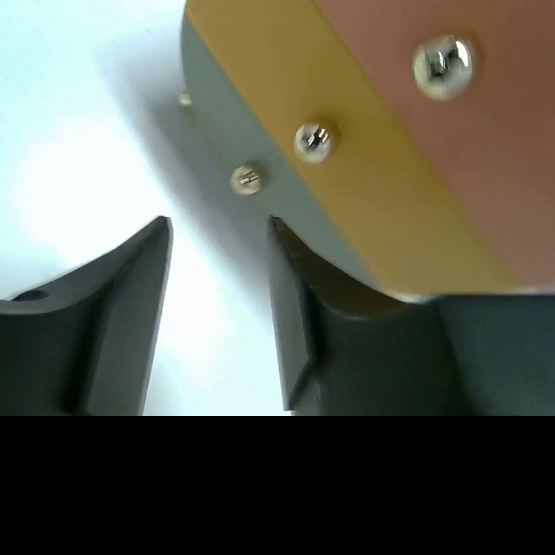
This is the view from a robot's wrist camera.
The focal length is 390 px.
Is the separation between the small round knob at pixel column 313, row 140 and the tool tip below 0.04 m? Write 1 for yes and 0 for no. 0
